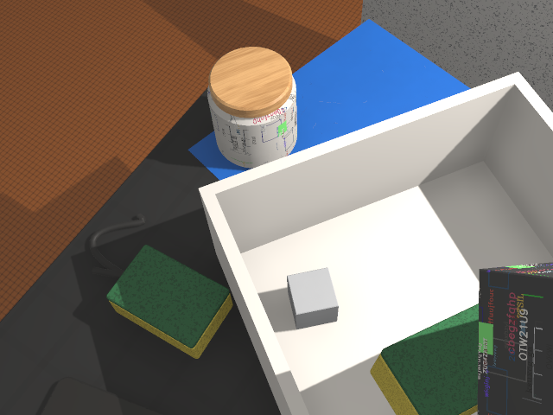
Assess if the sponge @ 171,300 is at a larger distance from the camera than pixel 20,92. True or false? false
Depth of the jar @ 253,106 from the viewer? approximately 59.6 centimetres
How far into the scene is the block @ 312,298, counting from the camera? approximately 55.9 centimetres
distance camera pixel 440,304 approximately 59.1 centimetres
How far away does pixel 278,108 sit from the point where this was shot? approximately 61.0 centimetres
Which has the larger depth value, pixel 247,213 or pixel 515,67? pixel 515,67
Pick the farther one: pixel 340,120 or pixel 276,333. pixel 340,120
